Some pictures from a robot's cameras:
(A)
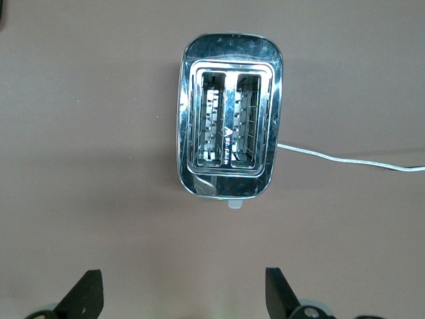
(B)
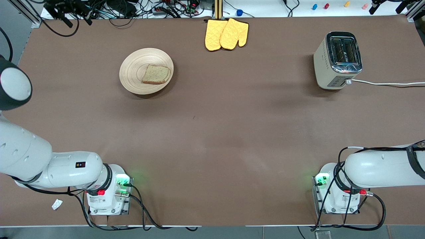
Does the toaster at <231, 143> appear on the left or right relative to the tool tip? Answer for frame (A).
right
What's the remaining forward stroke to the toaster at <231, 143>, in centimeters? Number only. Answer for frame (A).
26.6
